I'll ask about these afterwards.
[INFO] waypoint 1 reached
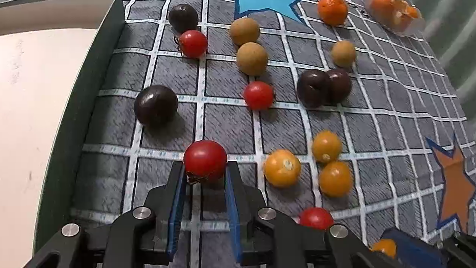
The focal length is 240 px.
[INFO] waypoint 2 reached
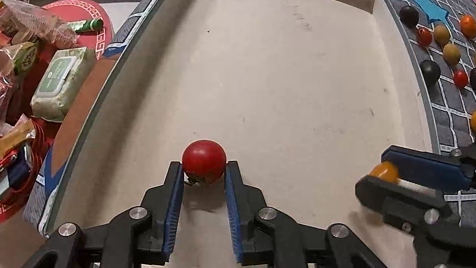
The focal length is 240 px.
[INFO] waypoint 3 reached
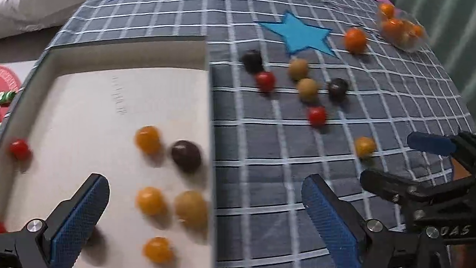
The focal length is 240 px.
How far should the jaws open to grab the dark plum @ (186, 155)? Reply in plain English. Looks like 2.3 centimeters.
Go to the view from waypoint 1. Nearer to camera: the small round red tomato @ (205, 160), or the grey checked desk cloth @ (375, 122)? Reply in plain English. the small round red tomato
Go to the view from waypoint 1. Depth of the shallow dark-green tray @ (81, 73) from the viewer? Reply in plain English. Depth: 12.6 centimeters.
